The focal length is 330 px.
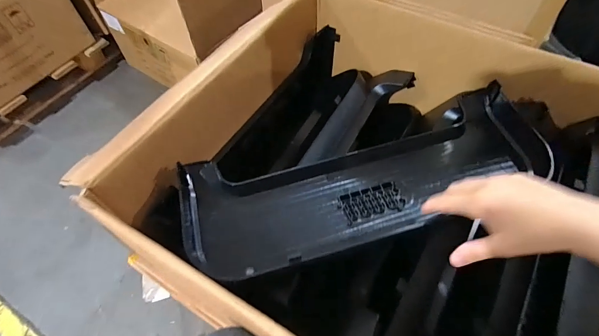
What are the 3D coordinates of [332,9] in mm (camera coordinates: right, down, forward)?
(63, -302, 622)

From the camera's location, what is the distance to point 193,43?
0.884m

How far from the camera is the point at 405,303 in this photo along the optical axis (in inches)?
15.23

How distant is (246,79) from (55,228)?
87.3 cm

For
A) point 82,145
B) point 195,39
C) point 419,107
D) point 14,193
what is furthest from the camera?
point 82,145

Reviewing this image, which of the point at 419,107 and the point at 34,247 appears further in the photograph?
the point at 34,247

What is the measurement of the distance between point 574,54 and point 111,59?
5.459 feet

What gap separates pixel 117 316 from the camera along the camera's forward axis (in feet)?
2.651

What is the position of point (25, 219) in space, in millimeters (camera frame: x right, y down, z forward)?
(-844, 158, 1009)

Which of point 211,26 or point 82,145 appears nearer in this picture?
point 211,26

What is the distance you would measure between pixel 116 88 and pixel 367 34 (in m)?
1.068

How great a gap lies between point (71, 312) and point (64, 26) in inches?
33.82

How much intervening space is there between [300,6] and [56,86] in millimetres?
985

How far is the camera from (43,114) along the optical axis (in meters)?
1.110

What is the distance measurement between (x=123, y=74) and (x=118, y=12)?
284 millimetres

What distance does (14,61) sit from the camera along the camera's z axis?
943mm

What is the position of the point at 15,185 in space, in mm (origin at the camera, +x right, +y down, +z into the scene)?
(-915, 56, 1056)

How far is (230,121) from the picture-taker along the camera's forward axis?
0.590m

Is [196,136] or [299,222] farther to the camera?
[196,136]

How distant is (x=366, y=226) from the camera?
432 millimetres

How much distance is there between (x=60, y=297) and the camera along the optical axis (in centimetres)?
83.8

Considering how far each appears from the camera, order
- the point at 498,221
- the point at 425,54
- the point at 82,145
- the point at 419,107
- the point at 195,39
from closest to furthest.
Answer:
the point at 498,221 → the point at 425,54 → the point at 419,107 → the point at 195,39 → the point at 82,145

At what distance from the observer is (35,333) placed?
2.562 feet
